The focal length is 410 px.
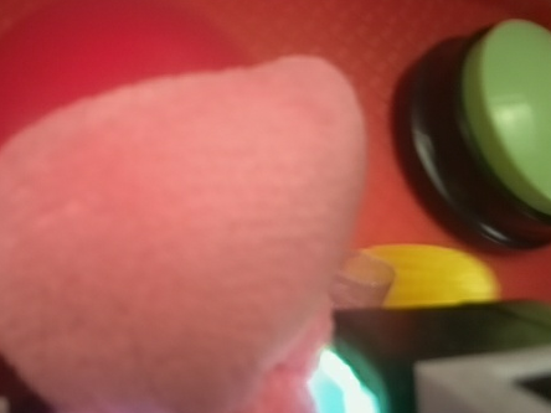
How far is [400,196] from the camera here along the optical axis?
15.9cm

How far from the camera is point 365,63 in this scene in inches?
6.76

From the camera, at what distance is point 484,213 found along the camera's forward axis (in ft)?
0.48

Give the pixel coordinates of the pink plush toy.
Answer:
[168,269]

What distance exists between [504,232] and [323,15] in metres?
0.11

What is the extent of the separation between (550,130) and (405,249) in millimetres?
71

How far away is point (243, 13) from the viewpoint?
0.515ft

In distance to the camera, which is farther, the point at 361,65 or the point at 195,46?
the point at 361,65

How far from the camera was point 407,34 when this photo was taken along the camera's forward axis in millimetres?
185

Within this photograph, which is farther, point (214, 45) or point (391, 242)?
point (391, 242)

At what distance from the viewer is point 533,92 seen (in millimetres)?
144

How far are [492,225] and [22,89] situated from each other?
0.493 feet

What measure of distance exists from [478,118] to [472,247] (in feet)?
0.17

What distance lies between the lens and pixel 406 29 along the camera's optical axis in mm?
186

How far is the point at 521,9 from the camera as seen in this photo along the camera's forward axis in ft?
0.68

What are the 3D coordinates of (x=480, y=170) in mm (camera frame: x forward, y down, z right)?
(140, -12, 66)

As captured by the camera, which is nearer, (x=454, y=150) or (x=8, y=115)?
(x=8, y=115)

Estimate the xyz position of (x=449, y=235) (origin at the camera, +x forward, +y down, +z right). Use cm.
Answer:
(16.2, 1.1, 6.5)
